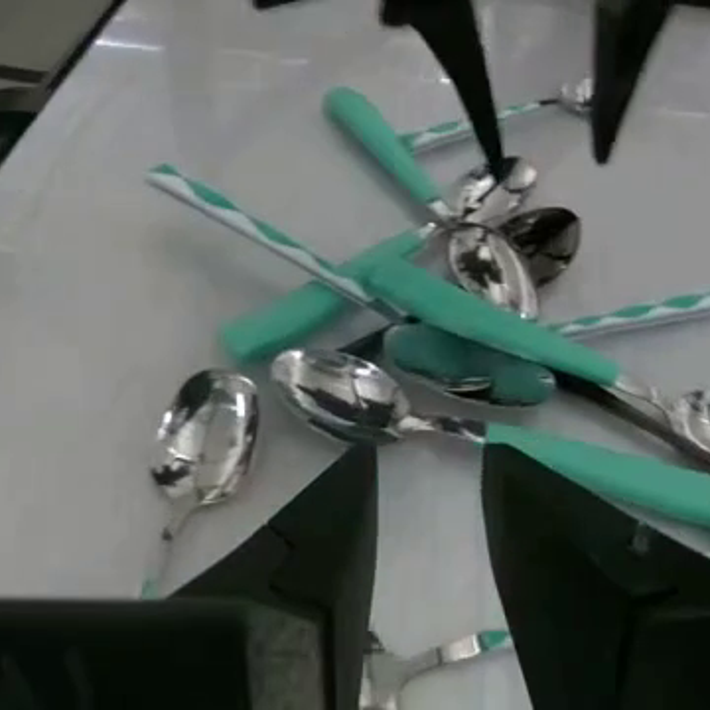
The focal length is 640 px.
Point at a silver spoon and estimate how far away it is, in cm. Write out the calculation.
Position in the image: (208, 432)
Edge pixels: (153, 476), (234, 494)
Apparent size = sqrt((234 - 153)^2 + (494 - 476)^2) = 83 px
Physical size ≈ 2.9 cm
Distance = focal length * physical size / apparent size = 640 * 2.9 / 83 = 22.4 cm
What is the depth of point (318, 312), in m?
0.272
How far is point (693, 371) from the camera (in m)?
0.284
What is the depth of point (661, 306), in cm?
29.4
